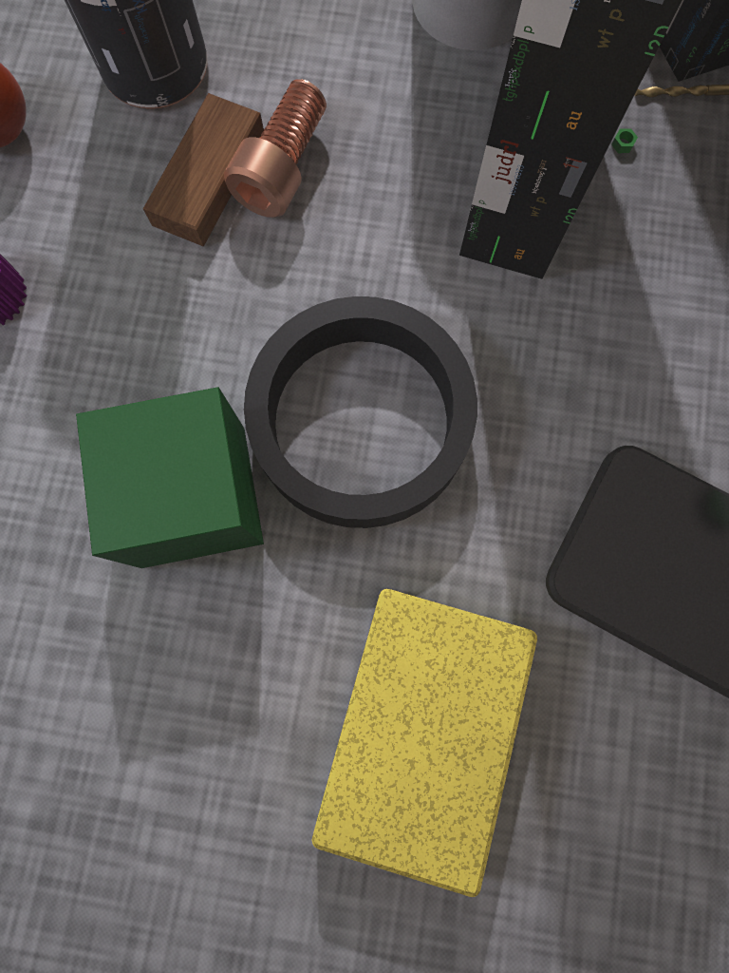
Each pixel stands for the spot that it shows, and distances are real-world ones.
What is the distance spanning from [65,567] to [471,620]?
0.171m

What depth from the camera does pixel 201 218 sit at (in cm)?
30.1

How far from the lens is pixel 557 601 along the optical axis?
0.899ft

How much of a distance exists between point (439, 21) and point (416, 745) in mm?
332

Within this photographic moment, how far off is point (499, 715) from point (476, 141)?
10.43 inches

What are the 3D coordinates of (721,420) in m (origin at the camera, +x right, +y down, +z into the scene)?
(0.158, -0.029, 0.295)

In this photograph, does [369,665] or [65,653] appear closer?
[369,665]

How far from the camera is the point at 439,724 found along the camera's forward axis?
0.244 m

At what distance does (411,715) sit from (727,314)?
0.752 ft

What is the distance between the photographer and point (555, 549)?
284 mm

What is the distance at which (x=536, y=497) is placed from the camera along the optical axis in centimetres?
28.8

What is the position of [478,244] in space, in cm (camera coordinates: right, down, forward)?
(5.1, -10.8, 29.9)

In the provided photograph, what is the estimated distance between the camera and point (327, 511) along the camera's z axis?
0.863 ft

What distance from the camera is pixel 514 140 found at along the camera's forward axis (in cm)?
23.4

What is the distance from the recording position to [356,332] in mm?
294

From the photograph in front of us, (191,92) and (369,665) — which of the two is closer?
(369,665)
